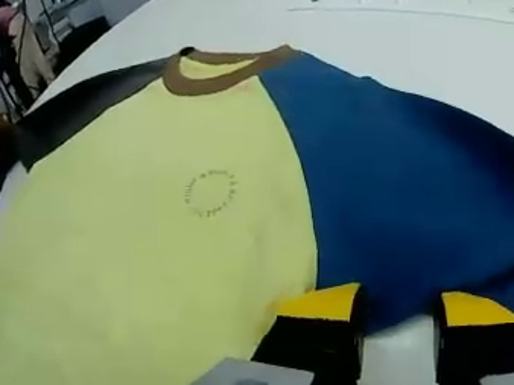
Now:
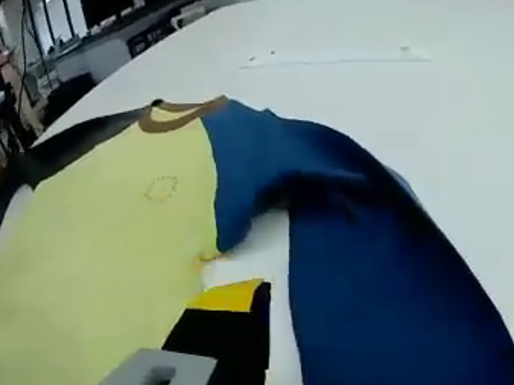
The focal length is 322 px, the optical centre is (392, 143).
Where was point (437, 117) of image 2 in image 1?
out of view
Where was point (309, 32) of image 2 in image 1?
out of view
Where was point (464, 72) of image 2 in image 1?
out of view
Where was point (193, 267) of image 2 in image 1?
hidden
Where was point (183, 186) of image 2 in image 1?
[245, 193]
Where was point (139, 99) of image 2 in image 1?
[160, 46]
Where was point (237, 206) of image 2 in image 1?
[360, 243]
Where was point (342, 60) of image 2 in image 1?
[438, 11]
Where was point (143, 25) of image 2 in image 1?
out of view
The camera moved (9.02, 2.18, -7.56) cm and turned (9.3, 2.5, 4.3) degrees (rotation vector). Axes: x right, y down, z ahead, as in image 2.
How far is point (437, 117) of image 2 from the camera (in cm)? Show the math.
In image 1: out of view, so can't triangulate
Estimated depth ≈ 28.5 cm
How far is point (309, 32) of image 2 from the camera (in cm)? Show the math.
In image 1: out of view, so can't triangulate
Estimated depth ≈ 52.7 cm
